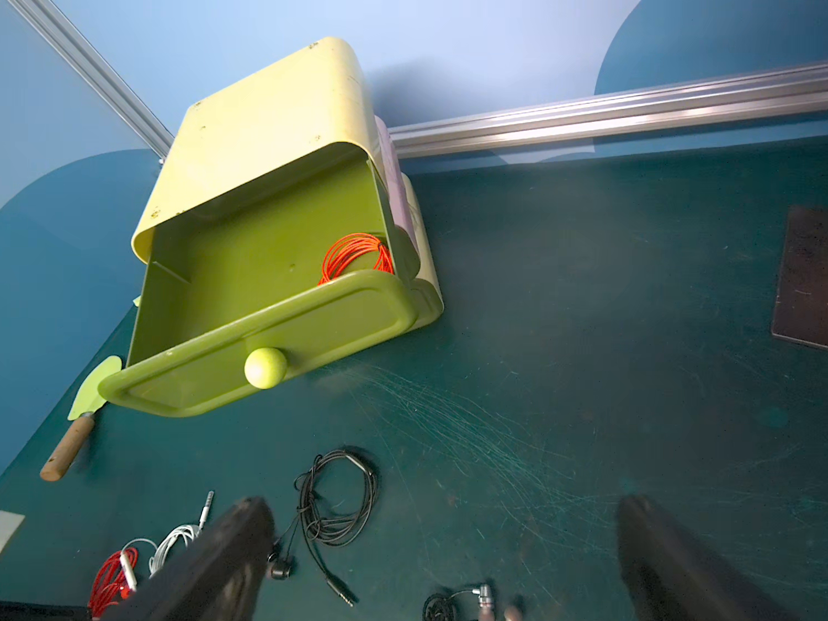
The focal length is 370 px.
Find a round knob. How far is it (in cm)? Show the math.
Pixel: (266, 362)
Edge pixels: (244, 368), (286, 368)
Span in the image = 286 - 244 = 42 px
True span ~ 2.4 cm
Distance from the camera = focal length * true span / span in the image = 370 * 2.4 / 42 = 21.1 cm
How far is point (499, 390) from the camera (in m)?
0.364
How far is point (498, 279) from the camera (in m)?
0.440
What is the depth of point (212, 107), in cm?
36.6
